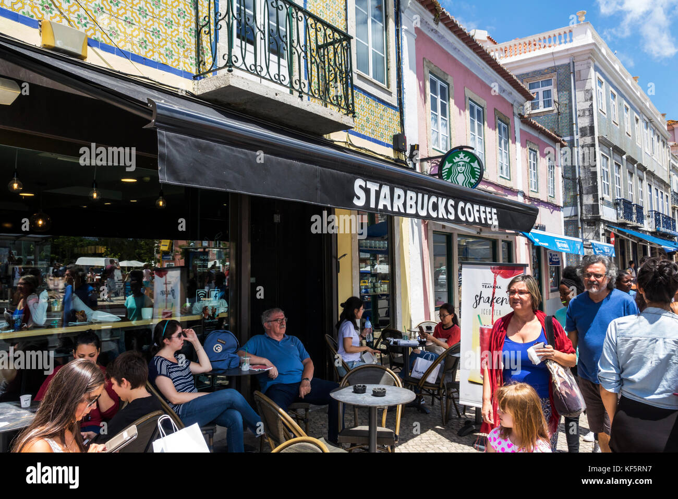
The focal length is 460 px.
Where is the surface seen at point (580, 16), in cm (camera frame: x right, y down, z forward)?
(1062, -1025, 2042)

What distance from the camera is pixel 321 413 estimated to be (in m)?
6.01

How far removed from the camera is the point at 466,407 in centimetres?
600

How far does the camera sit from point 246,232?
19.2 feet

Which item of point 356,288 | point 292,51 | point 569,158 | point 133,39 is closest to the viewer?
point 133,39

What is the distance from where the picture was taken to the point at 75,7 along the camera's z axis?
4.02 meters

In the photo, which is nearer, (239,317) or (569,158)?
(239,317)

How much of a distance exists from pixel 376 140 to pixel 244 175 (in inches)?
210

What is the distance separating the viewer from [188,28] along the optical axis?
198 inches

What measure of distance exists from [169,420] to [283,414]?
79 centimetres

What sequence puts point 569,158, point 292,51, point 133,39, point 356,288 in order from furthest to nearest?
point 569,158
point 356,288
point 292,51
point 133,39

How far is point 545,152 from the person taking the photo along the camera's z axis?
16484 mm

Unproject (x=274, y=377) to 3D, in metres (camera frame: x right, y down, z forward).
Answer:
(-0.65, 1.28, 4.65)

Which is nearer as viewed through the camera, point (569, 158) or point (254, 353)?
point (254, 353)

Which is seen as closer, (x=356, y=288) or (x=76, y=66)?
(x=76, y=66)

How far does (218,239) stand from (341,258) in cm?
208

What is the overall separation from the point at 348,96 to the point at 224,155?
4043 mm

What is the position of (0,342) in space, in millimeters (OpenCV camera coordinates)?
(-3277, 896, 4488)

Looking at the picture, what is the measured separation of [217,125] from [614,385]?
285 cm

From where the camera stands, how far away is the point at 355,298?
626 cm

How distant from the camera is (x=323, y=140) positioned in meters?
6.40

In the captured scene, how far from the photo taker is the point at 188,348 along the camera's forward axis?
18.9 ft

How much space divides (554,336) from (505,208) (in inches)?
101
